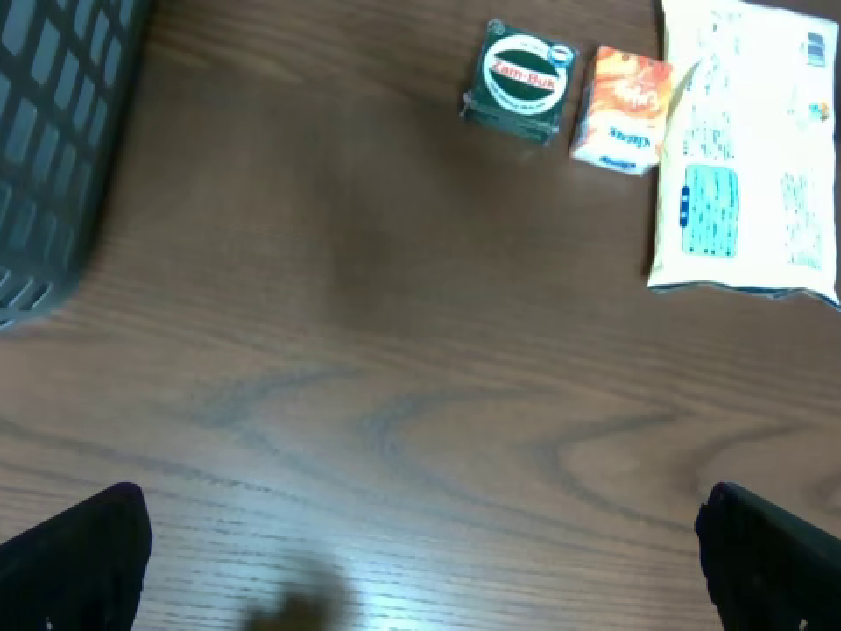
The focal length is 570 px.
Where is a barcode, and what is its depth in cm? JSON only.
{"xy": [813, 46], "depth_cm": 37.7}
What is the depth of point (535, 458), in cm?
35.6
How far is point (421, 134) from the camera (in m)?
0.376
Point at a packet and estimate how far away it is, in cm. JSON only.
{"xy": [749, 158], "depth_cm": 36.3}
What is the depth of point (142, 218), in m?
0.347
